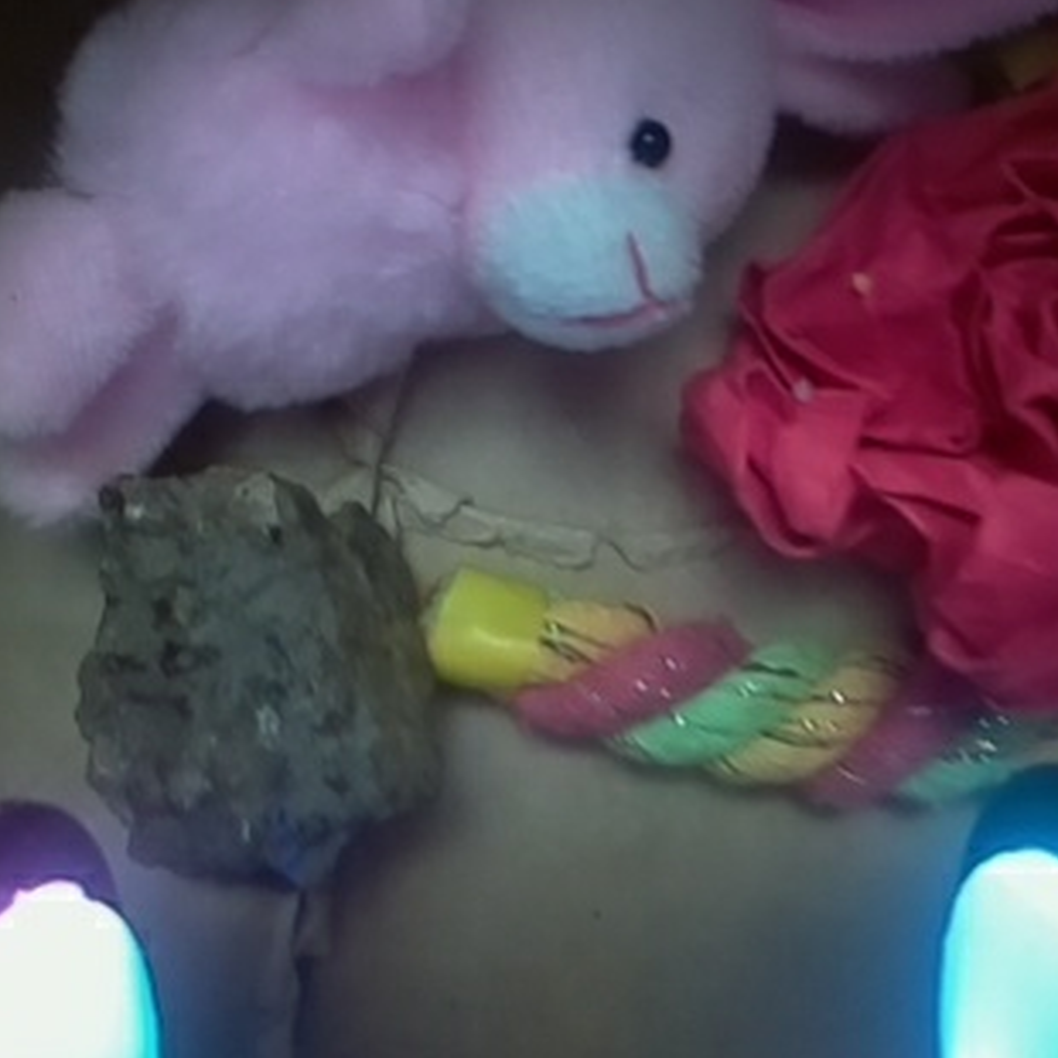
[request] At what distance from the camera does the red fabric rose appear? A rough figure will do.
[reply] The depth is 10 centimeters.
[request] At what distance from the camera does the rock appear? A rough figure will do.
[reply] The depth is 10 centimeters.
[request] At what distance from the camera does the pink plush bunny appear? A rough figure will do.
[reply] The depth is 9 centimeters.
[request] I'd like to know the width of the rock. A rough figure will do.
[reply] Best guess: 3 centimeters.
